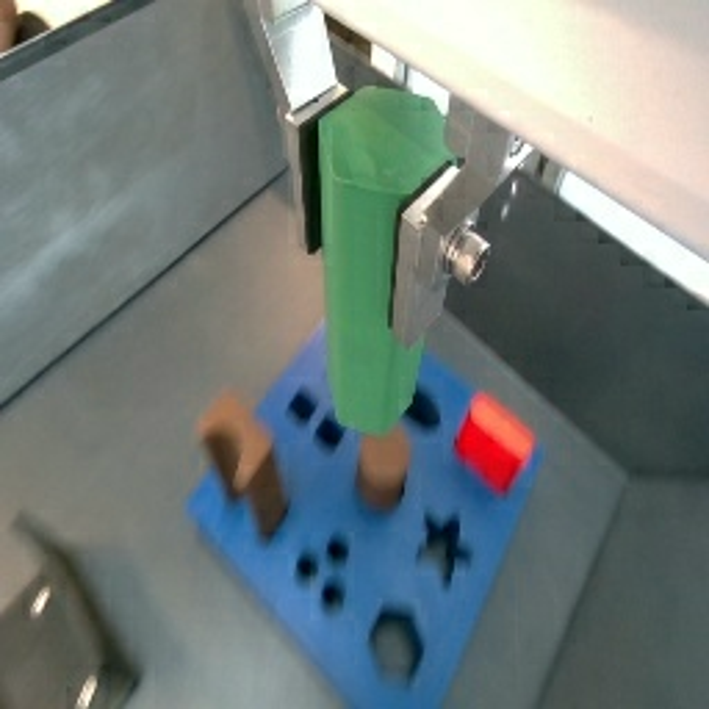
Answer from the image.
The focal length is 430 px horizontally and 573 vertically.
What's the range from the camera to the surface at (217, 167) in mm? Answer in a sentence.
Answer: From where the picture was taken, the surface at (217, 167) is about 557 mm away.
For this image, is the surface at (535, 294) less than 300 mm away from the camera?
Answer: no
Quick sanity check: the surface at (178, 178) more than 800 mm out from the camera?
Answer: no
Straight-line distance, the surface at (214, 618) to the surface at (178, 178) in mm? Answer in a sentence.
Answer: From the surface at (214, 618) to the surface at (178, 178) it is 383 mm.
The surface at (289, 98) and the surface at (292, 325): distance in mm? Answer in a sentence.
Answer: The surface at (289, 98) and the surface at (292, 325) sit about 376 mm from each other.
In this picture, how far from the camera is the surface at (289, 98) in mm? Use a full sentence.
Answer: The distance between the camera and the surface at (289, 98) comes out to 129 mm.
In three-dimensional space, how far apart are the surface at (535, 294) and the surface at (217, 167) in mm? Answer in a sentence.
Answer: The vector from the surface at (535, 294) to the surface at (217, 167) has a length of 402 mm.
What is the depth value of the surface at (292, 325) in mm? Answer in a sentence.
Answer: The image puts the surface at (292, 325) at a depth of 501 mm.
